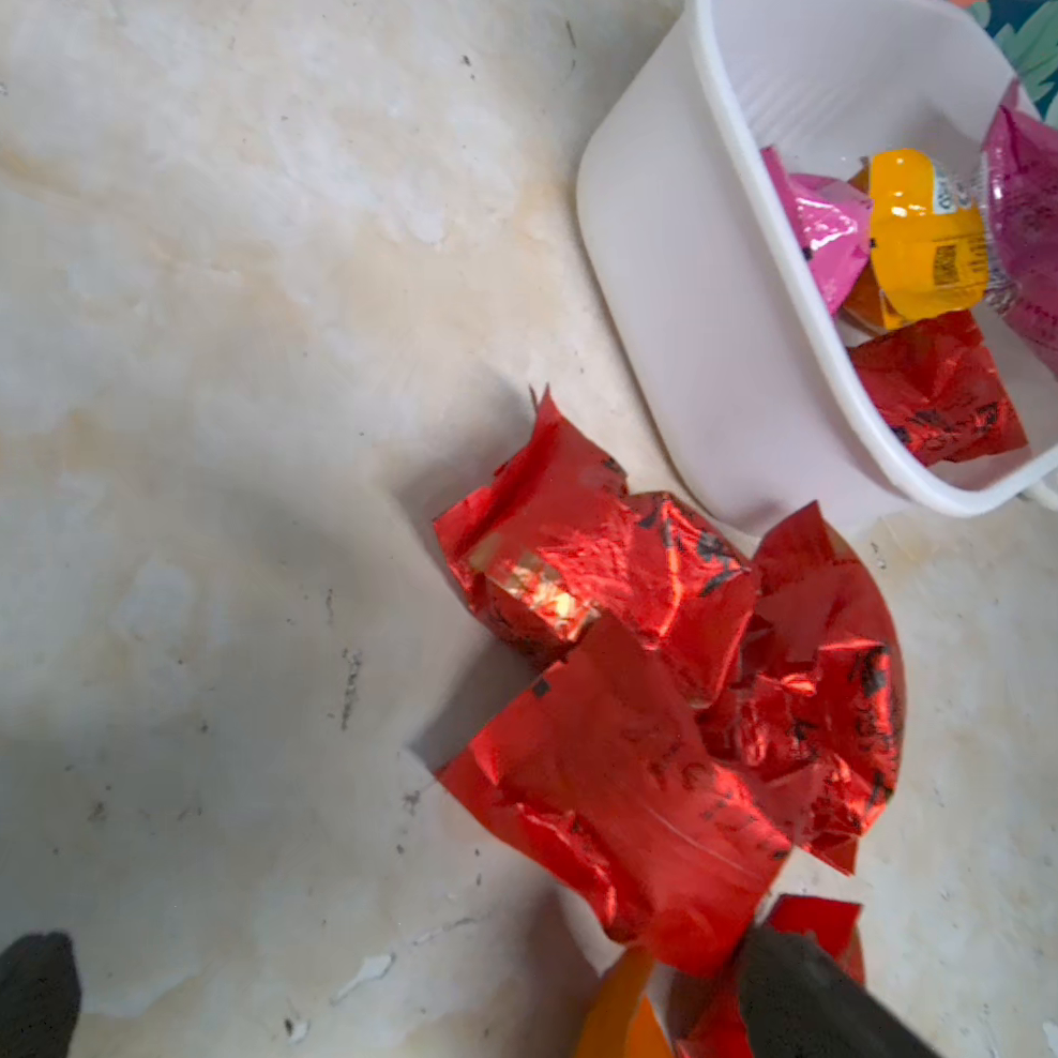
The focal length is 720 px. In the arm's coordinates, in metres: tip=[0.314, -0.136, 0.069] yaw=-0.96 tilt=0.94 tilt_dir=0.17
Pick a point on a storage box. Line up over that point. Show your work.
Storage box: at (663, 283)
Going straight down, the gripper lands at: (284, 926)
Error right in the picture ≈ 0.094 m
Error up in the picture ≈ 0.160 m
Picture right, in the arm's axes = (cos(yaw), sin(yaw)) = (cos(-0.96), sin(-0.96)) = (0.574, -0.819)
Picture up, in the arm's axes = (-sin(yaw), cos(yaw)) = (0.819, 0.574)
Move = error right × picture right + error up × picture up = 0.094 × (0.574, -0.819) + 0.160 × (0.819, 0.574) = (0.185, 0.015) m
Goal = tip + move = (0.314, -0.136) + (0.185, 0.015) = (0.499, -0.121) m
Distance to move = √(0.185² + 0.015²) = 0.186 m
Lined up before moving (within 0.02 m)? 0.186 ≥ 0.02, so no
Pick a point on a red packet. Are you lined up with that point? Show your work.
Red packet: at (931, 390)
Going straight down, the gripper lands at: (284, 926)
Error right in the picture ≈ 0.198 m
Error up in the picture ≈ 0.148 m
Picture right, in the arm's axes = (cos(yaw), sin(yaw)) = (cos(-0.96), sin(-0.96)) = (0.574, -0.819)
Picture up, in the arm's axes = (-sin(yaw), cos(yaw)) = (0.819, 0.574)
Move = error right × picture right + error up × picture up = 0.198 × (0.574, -0.819) + 0.148 × (0.819, 0.574) = (0.235, -0.077) m
Goal = tip + move = (0.314, -0.136) + (0.235, -0.077) = (0.549, -0.213) m
Distance to move = √(0.235² + (-0.077)²) = 0.247 m
Lined up (within 0.02 m)? 0.247 ≥ 0.02, so no
